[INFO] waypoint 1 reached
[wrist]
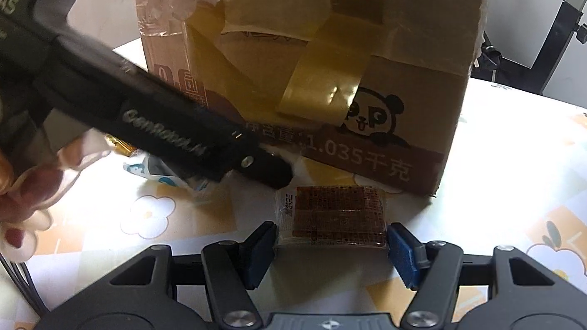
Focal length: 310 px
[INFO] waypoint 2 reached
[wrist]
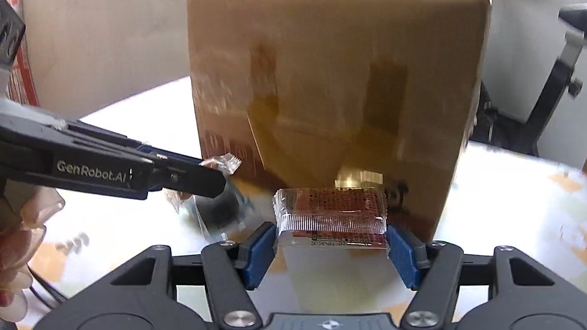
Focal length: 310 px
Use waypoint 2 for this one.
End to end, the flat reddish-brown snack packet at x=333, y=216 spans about two inches.
